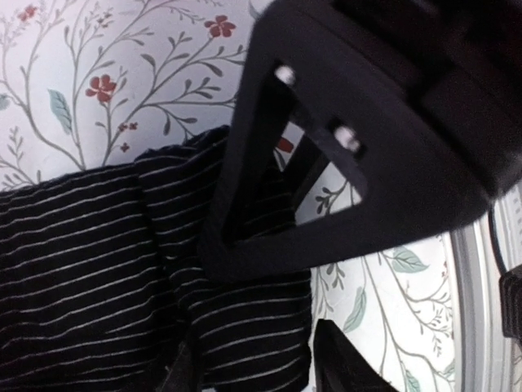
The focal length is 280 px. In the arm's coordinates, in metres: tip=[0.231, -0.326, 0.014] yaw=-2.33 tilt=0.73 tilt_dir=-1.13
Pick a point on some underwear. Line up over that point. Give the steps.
Underwear: at (81, 261)
Going straight down, the gripper lands at: (259, 332)
Gap right in the picture ≈ -0.066 m
Gap up in the picture ≈ 0.024 m
Picture right, in the arm's axes = (cos(yaw), sin(yaw)) = (cos(-2.33), sin(-2.33)) = (-0.688, -0.725)
Picture up, in the arm's axes = (-sin(yaw), cos(yaw)) = (0.725, -0.688)
Move = gap right × picture right + gap up × picture up = -0.066 × (-0.688, -0.725) + 0.024 × (0.725, -0.688) = (0.063, 0.031) m
Target = tip + move = (0.231, -0.326) + (0.063, 0.031) = (0.294, -0.295) m
Length of the move = √(0.063² + 0.031²) = 0.070 m
Lined up already (within 0.02 m)? 0.070 ≥ 0.02, so no
